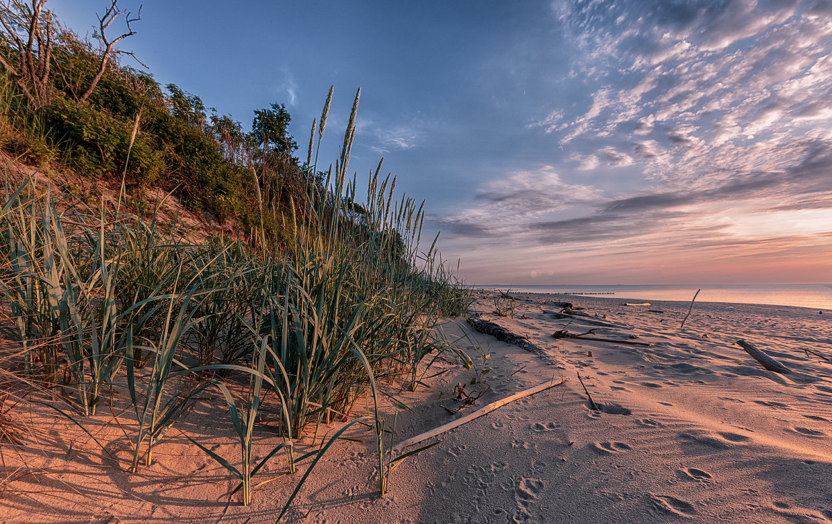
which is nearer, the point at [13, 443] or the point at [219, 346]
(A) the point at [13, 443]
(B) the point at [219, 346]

(A)

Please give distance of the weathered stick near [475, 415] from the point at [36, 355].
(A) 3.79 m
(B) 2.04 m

(B)

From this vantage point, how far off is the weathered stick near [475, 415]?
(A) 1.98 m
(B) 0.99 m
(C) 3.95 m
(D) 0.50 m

(A)

